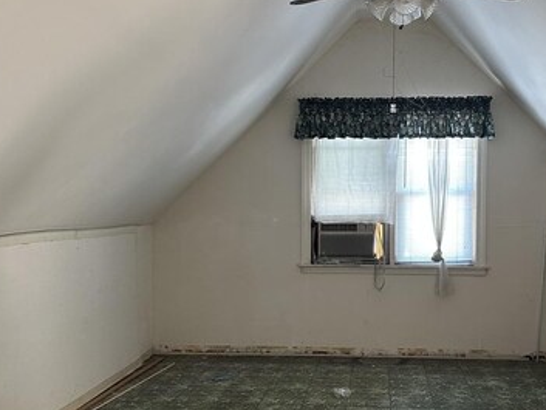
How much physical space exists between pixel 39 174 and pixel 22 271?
0.82m

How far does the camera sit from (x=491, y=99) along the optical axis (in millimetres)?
5430

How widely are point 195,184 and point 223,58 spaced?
2287 millimetres

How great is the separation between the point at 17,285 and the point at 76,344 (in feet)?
2.70

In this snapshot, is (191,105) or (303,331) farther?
(303,331)

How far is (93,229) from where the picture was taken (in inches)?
193

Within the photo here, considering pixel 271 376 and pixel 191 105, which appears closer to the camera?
pixel 191 105

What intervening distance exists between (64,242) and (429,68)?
332 centimetres

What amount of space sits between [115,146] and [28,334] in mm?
1240

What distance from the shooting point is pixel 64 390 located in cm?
433

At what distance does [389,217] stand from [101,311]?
253 cm

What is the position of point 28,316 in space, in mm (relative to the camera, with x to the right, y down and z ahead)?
(-1440, 669, 3955)

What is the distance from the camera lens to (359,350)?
5.69 meters

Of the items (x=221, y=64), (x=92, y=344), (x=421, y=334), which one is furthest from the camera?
(x=421, y=334)

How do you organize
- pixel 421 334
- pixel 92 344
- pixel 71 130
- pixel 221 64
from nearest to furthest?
1. pixel 71 130
2. pixel 221 64
3. pixel 92 344
4. pixel 421 334

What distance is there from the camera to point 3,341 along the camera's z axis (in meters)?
3.70

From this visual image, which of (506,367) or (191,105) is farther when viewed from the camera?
(506,367)

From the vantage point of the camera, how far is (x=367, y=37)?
223 inches

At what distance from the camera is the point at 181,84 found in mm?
3755

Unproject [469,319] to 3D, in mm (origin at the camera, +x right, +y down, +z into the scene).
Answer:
(1763, 1027, 5516)

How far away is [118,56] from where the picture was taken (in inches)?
114

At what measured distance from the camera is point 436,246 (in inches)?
219

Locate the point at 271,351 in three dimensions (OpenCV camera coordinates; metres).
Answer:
(-0.01, 1.35, 5.82)
